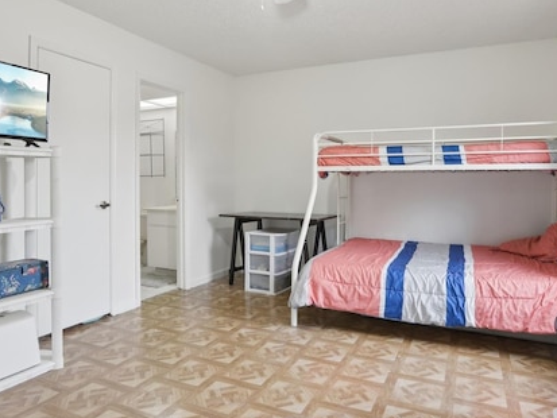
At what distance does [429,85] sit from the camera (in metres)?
3.89

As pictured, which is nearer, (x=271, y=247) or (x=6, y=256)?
(x=6, y=256)

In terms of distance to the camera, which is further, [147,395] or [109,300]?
[109,300]

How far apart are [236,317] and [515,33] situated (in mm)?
3401

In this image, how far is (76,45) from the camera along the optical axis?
2.98 meters

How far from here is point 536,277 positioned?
8.20 ft

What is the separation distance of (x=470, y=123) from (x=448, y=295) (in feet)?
6.47

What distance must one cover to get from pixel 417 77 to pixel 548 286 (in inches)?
93.9

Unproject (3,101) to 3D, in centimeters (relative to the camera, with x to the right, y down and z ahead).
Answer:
(-156, -62, 230)

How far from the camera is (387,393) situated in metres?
2.16

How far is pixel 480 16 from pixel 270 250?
107 inches

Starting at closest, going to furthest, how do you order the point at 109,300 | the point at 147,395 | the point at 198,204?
the point at 147,395
the point at 109,300
the point at 198,204

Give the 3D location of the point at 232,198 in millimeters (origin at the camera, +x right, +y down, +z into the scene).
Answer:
(-554, -136, 4926)

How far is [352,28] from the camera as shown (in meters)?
3.27

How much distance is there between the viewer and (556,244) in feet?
9.55

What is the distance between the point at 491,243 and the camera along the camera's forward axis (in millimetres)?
3721

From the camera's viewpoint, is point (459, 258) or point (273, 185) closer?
point (459, 258)

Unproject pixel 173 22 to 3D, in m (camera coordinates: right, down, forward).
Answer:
(-0.84, -1.52, 3.17)

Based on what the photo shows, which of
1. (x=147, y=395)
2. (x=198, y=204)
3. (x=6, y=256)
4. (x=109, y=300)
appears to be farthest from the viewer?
(x=198, y=204)

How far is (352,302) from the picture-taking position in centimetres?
287

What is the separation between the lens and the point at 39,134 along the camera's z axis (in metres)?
2.48

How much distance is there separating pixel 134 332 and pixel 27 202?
117cm

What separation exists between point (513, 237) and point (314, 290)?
2.04 m
